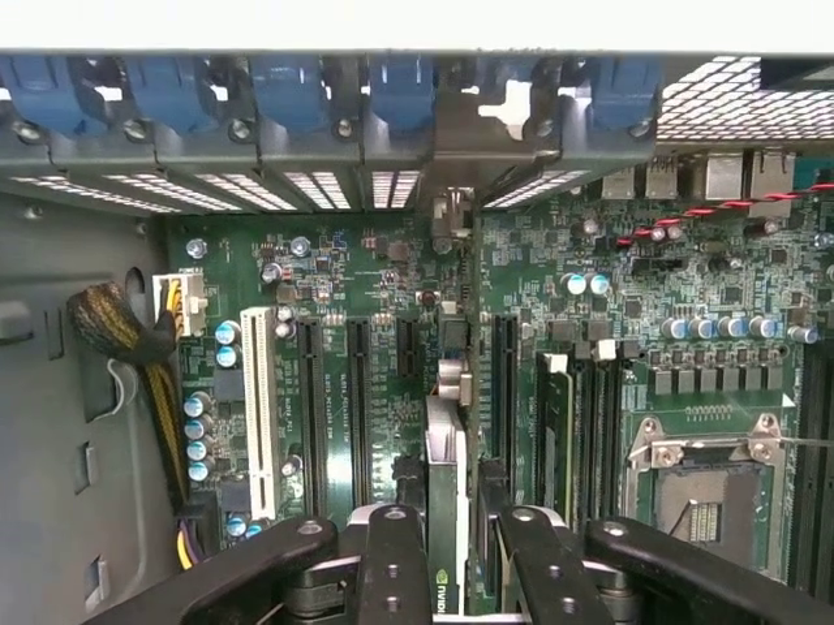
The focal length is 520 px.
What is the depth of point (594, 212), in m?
0.216
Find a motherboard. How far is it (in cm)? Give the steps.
Pixel: (635, 376)
Opposite edges: (182, 374), (801, 388)
Apparent span = √((801 - 182)² + (388 - 374)²) = 619 px
Real span ≈ 27.5 cm
Distance from the camera = focal length · real span / apparent span = 520 · 27.5 / 619 = 23.1 cm
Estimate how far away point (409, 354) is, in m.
0.210
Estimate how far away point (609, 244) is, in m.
0.207
